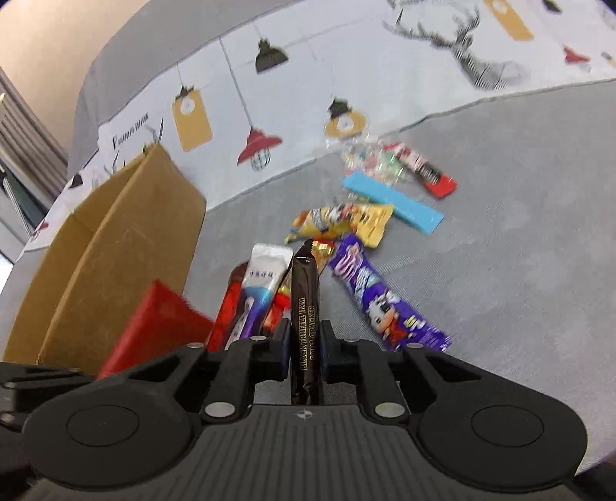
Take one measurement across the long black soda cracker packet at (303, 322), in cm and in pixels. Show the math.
Physical span ≈ 1.3 cm
Endpoints: (291, 322), (319, 322)
Span in the image = 319 − 291 = 28 px
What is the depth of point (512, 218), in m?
0.189
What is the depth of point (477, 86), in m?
0.297
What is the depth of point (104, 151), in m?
0.482
